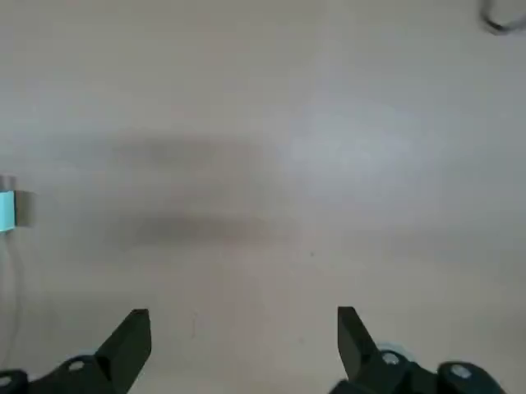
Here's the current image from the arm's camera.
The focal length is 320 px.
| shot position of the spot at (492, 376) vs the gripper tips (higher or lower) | lower |
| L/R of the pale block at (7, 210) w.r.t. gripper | left |
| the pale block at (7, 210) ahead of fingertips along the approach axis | 7 in |
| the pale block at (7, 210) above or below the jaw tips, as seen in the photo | above |
